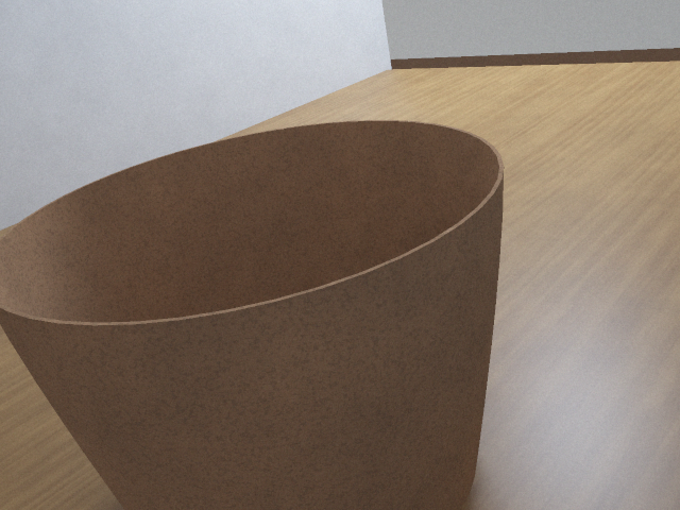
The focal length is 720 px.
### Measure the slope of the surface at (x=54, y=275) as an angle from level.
Around 82°

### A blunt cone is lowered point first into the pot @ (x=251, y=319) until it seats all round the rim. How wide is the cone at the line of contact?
Around 0.24 metres

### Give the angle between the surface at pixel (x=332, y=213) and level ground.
Around 81°

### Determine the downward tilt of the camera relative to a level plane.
Around 24°

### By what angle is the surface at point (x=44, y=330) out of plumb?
Around 6°

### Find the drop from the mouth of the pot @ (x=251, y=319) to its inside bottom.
Around 0.15 metres

